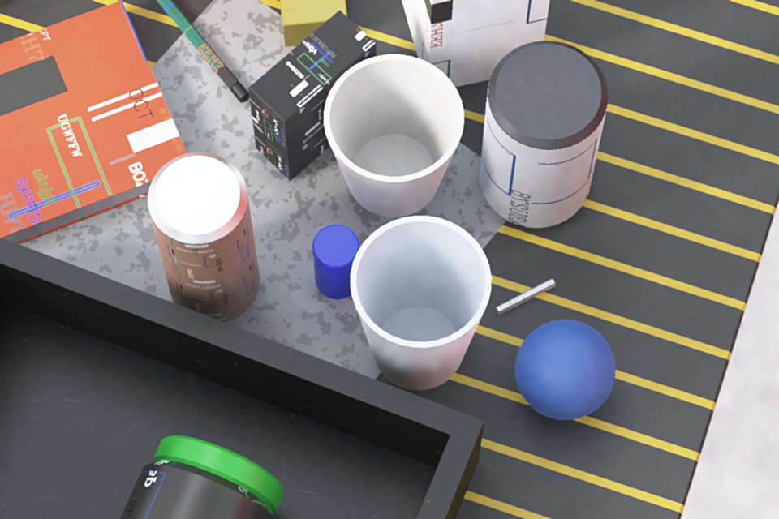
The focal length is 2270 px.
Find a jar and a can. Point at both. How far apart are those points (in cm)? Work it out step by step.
Jar: at (202, 484), depth: about 120.1 cm
Can: at (205, 235), depth: about 119.8 cm
Offset across the image: about 13.2 cm
Depth offset = 120.1 - 119.8 = 0.3 cm
Total distance = sqrt(offset across the image^2 + depth offset^2) = sqrt(13.2^2 + 0.3^2) = 13.2 cm
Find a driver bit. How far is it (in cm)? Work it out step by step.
Pixel: (525, 296)
Edge pixels: (497, 311), (554, 281)
Span in pixels = sqrt((554 - 497)^2 + (311 - 281)^2) = 64 px
Actual span: about 3.9 cm
Distance = focal length * actual span / span in pixels = 2270 * 3.9 / 64 = 138.3 cm
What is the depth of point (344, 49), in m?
1.291
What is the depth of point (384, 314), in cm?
130.7
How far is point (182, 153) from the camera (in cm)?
134.0
